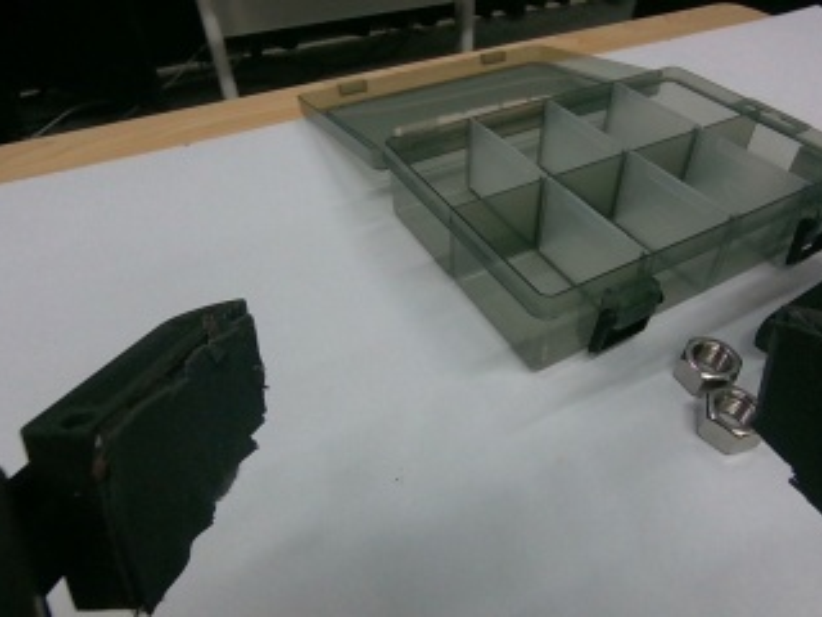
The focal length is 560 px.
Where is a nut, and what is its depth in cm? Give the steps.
Location: (710, 363)
Endpoints: (685, 388), (729, 344)
Size in pixels = √((729 − 685)² + (388 − 344)²) = 62 px
Real size ≈ 2.3 cm
Depth = focal length × real size / size in pixels = 560 × 2.3 / 62 = 20.8 cm
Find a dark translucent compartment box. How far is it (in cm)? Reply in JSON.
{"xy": [550, 188], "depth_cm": 24.3}
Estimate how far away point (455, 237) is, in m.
0.228
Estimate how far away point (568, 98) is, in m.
0.309
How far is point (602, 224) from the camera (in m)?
0.226
